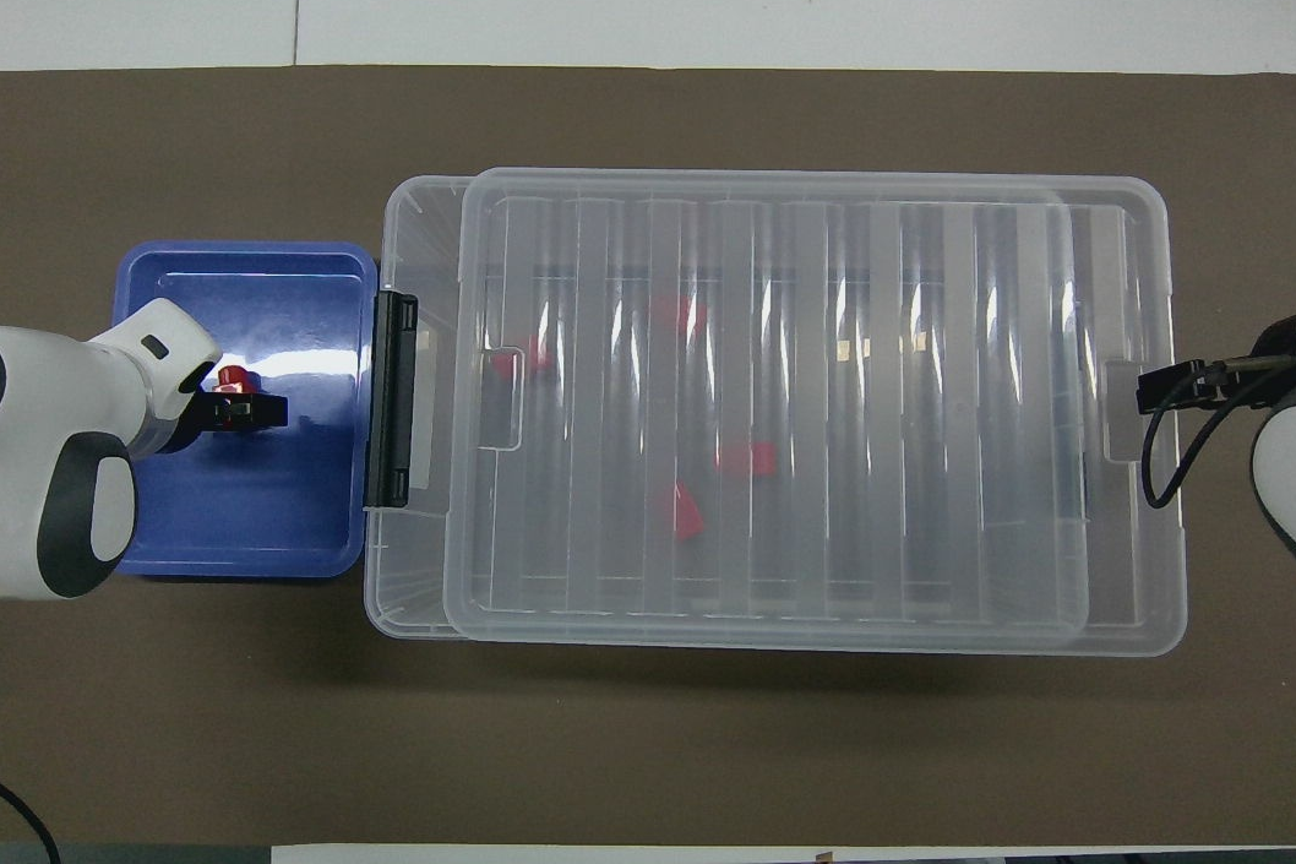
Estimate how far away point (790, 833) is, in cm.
81.3
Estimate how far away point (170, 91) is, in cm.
90.3
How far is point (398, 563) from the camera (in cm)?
83.4
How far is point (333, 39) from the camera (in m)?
0.909
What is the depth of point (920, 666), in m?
0.835
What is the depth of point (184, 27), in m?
0.914
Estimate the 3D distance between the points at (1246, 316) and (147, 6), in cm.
121.7
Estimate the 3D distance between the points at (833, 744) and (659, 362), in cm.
42.2
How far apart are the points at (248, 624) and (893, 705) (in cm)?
64.2
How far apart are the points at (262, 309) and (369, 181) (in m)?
0.174
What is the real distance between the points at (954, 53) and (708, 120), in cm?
27.9
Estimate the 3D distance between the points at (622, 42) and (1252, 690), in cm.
92.4
